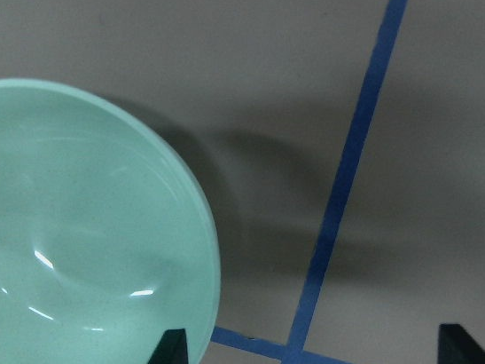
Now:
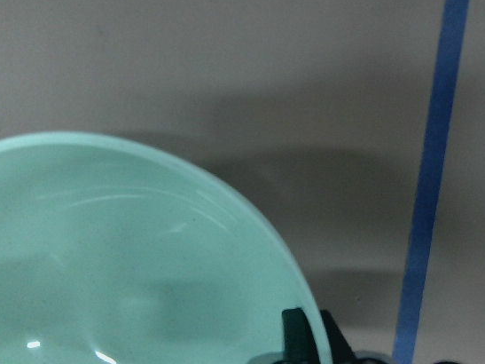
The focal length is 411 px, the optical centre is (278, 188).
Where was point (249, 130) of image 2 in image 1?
[208, 114]
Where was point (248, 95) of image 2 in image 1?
[211, 85]
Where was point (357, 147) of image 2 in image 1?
[291, 139]
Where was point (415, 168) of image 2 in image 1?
[335, 161]
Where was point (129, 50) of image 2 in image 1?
[121, 36]
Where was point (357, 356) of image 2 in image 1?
on the gripper
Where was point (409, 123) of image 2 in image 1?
[334, 126]
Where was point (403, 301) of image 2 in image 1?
[314, 267]
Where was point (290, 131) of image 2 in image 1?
[240, 119]
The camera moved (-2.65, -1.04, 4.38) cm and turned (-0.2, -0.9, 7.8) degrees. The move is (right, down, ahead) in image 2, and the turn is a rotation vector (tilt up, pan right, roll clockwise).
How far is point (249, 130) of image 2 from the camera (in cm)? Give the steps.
In image 1: (208, 114)
Lens distortion: small
With the camera's turn undone = (208, 114) rotated by (0.2, 0.9, -7.8) degrees = (205, 122)
Disparity in x = 205 - 249 = -44 px
Pixels from centre = 205 - 278 = -73 px
Depth = (focal length · move right - pixels from centre · move ahead) / disparity = (411 · (-2.65) - (-73) · 4.38) / (-44) = (-1089.15 - (-319.74)) / (-44) = -769.41 / (-44) = 17.5 cm
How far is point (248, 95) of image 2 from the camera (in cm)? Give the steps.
In image 1: (211, 85)
Lens distortion: small
With the camera's turn undone = (211, 85) rotated by (0.2, 0.9, -7.8) degrees = (204, 93)
Disparity in x = 204 - 248 = -44 px
Pixels from centre = 204 - 278 = -74 px
Depth = (focal length · move right - pixels from centre · move ahead) / disparity = (411 · (-2.65) - (-74) · 4.38) / (-44) = (-1089.15 - (-324.12)) / (-44) = -765.03 / (-44) = 17.4 cm
